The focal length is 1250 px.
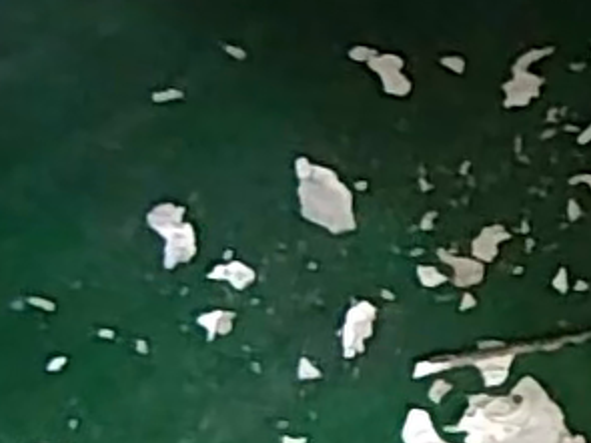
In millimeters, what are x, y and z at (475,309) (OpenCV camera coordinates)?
(98, 48, 677)

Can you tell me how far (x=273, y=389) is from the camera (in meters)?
0.670

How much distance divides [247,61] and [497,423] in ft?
0.980

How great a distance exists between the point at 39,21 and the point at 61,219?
151 mm

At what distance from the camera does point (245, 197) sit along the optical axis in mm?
749

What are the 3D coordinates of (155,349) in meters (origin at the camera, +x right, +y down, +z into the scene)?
(-0.075, 0.071, 0.700)

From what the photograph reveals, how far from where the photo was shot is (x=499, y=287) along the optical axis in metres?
0.682

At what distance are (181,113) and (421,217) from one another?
17.0 cm

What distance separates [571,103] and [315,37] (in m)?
0.169

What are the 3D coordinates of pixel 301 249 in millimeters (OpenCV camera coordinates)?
(4, 16, 719)

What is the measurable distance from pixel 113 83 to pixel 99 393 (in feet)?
0.717

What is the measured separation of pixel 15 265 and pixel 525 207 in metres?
0.294

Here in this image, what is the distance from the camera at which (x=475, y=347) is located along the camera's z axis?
0.662 meters

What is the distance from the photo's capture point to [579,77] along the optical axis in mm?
756

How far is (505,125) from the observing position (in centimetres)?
75.1

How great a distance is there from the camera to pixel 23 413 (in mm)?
690

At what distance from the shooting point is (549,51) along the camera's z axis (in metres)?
0.771

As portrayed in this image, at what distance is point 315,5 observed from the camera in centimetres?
82.0
